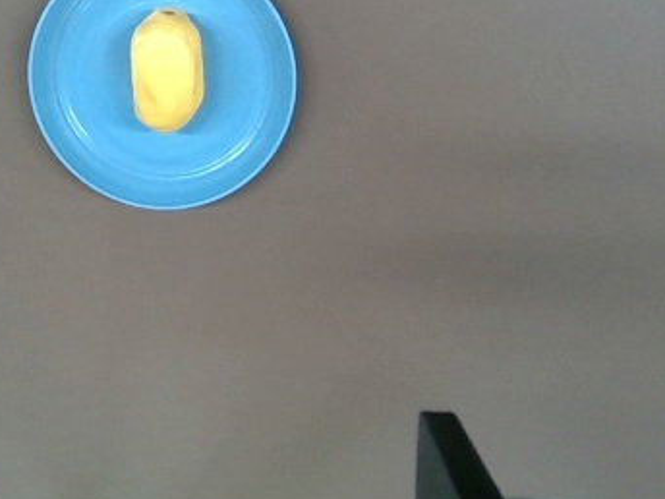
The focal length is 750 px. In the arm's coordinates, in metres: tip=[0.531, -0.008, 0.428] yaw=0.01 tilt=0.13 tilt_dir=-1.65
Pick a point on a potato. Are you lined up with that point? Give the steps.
Potato: at (167, 68)
Spot straight below the gripper: (240, 100)
Offset right in the picture ≈ -0.049 m
Offset up in the picture ≈ 0.030 m
Picture right, in the arm's axes = (cos(yaw), sin(yaw)) = (cos(0.01), sin(0.01)) = (1.000, 0.010)
Picture up, in the arm's axes = (-sin(yaw), cos(yaw)) = (-0.010, 1.000)
Move = offset right * picture right + offset up * picture up = -0.049 * (1.000, 0.010) + 0.030 * (-0.010, 1.000) = (-0.049, 0.030) m
Goal = tip + move = (0.531, -0.008) + (-0.049, 0.030) = (0.482, 0.022) m
Length of the move = sqrt((-0.049)^2 + 0.030^2) = 0.057 m
Lined up (within 0.02 m)? 0.057 >= 0.02, so no
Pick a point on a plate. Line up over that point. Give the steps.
Plate: at (66, 122)
Spot straight below the gripper: (240, 100)
Offset right in the picture ≈ -0.132 m
Offset up in the picture ≈ -0.016 m
Picture right, in the arm's axes = (cos(yaw), sin(yaw)) = (cos(0.01), sin(0.01)) = (1.000, 0.010)
Picture up, in the arm's axes = (-sin(yaw), cos(yaw)) = (-0.010, 1.000)
Move = offset right * picture right + offset up * picture up = -0.132 * (1.000, 0.010) + (-0.016) * (-0.010, 1.000) = (-0.132, -0.017) m
Goal = tip + move = (0.531, -0.008) + (-0.132, -0.017) = (0.399, -0.025) m
Length of the move = sqrt((-0.132)^2 + (-0.017)^2) = 0.133 m
Lined up to begin with (within 0.02 m)? 0.133 >= 0.02, so no
